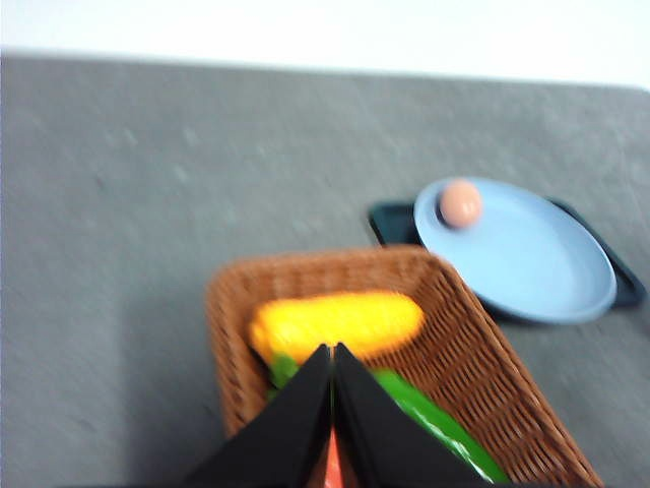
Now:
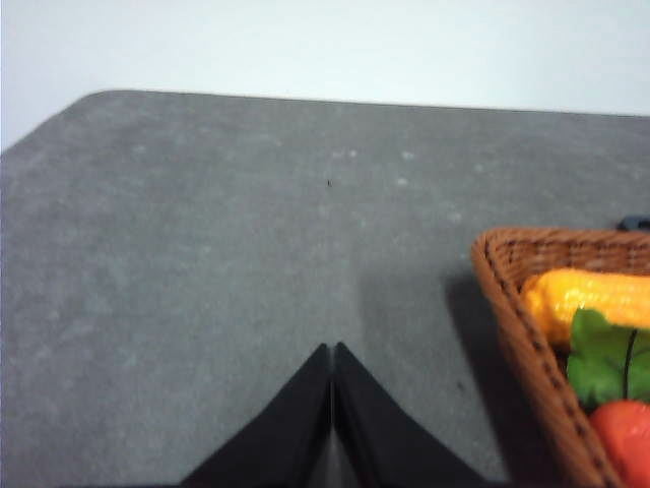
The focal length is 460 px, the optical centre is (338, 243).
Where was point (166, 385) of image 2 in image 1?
out of view
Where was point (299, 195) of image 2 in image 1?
[61, 204]
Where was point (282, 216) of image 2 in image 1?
[40, 234]
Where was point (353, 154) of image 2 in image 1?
[131, 138]
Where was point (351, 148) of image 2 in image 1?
[129, 131]
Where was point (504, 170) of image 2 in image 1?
[285, 152]
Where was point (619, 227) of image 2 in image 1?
[371, 212]
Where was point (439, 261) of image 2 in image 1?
[206, 273]
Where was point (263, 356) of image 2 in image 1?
[14, 415]
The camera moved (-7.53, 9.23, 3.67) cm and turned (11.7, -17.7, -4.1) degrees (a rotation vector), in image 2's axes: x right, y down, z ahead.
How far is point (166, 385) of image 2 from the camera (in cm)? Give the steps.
Same point in image 1: out of view, so can't triangulate
Estimated depth: about 25.8 cm
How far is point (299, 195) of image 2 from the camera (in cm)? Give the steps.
Same point in image 1: (61, 204)
Lens distortion: small
Corrected for the turn = (61, 204) rotated by (-11.7, 17.7, 4.1) degrees = (229, 285)
Parallax in y = 285 - 195 = 90 px
Pixels from centre = 285 - 243 = 42 px
Depth = (focal length * move down - pixels from centre * move ahead) / parallax = (460 * 9.23 - 42 * 3.67) / 90 = (4245.8 - 154.14) / 90 = 4091.66 / 90 = 45.5 cm
